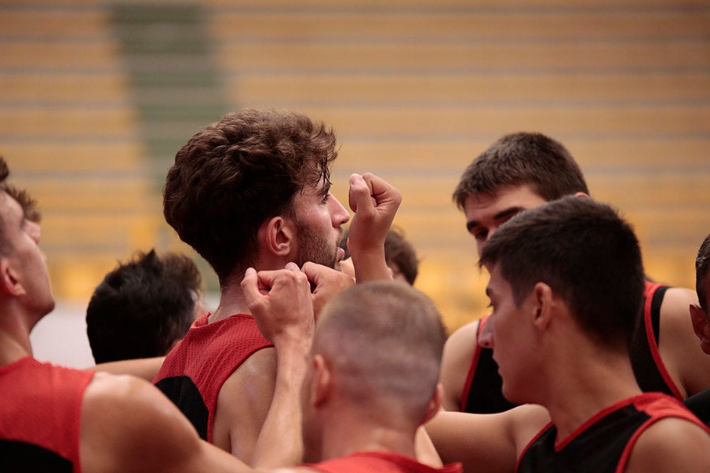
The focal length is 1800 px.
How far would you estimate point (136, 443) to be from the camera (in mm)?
3488

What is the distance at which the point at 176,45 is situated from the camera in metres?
20.4

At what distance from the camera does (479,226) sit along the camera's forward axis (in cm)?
677

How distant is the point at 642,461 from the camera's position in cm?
369

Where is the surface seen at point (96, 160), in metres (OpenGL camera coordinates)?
(-2.75, 0.81, -19.13)

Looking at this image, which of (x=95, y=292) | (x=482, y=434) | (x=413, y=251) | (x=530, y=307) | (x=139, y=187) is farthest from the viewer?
(x=139, y=187)

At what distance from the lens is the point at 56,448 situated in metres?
3.35

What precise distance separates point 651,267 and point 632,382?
1481 cm

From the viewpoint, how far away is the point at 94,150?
19.3m

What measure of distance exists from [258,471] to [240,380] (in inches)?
22.6

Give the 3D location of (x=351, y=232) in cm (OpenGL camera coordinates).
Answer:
(-1, 1, -516)

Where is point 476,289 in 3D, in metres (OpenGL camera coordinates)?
(1.23, -0.53, -18.14)

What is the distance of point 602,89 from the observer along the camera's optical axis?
20.9m

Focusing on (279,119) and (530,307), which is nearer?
(530,307)

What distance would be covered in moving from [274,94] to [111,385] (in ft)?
55.0

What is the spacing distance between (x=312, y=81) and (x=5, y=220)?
1696 cm

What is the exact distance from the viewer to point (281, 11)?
2149 centimetres

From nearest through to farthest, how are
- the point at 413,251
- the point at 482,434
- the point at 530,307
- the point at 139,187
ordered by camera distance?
the point at 530,307 → the point at 482,434 → the point at 413,251 → the point at 139,187

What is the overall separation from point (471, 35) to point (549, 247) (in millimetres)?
17448

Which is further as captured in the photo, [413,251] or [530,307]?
[413,251]

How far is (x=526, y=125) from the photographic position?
2001 centimetres

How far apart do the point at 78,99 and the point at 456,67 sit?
4.42 meters

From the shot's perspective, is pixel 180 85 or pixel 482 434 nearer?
pixel 482 434
